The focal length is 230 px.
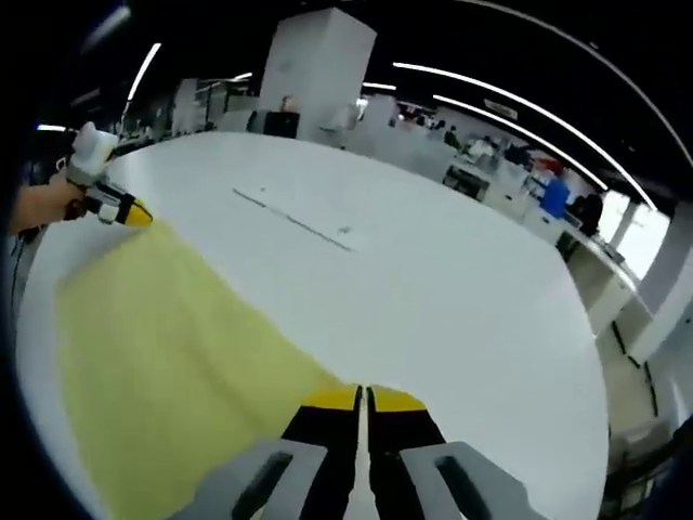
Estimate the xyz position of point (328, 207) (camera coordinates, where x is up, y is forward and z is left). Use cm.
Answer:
(11.8, 37.0, 4.9)

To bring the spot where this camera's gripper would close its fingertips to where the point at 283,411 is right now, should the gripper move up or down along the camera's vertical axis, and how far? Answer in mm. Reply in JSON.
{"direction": "down", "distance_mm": 33}

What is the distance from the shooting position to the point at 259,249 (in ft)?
0.835

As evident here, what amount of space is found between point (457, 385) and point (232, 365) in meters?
0.180

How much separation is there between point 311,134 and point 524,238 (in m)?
2.779

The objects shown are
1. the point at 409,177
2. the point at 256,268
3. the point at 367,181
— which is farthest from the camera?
the point at 409,177

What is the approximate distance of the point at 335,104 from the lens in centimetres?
242.8

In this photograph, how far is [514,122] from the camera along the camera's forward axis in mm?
3547

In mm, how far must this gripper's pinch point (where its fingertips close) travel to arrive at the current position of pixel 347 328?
73

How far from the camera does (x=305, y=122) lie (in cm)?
230.7

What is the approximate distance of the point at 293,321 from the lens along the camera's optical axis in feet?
0.626

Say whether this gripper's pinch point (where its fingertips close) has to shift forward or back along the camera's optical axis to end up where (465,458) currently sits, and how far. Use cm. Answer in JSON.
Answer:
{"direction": "back", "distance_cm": 8.0}

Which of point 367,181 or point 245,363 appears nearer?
point 245,363

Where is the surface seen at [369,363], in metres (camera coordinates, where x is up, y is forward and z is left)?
(-0.068, 0.174, -0.009)

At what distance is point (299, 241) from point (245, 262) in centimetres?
7.6

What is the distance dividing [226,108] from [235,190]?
16.968 feet

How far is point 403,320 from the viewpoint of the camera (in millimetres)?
216

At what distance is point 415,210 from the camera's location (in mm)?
439

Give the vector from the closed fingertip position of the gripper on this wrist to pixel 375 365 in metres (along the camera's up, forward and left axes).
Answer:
(-0.014, 0.046, -0.002)

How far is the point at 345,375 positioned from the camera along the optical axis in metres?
0.163

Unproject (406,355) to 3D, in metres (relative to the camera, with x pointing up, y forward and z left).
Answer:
(-0.066, 0.186, -0.041)

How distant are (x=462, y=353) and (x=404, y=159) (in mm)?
875

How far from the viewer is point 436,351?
0.636ft

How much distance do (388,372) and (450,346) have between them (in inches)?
2.83

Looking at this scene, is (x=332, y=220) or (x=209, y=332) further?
(x=332, y=220)

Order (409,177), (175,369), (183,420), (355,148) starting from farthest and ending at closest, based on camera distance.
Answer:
(355,148) → (409,177) → (175,369) → (183,420)

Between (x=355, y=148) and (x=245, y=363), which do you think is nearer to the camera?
(x=245, y=363)
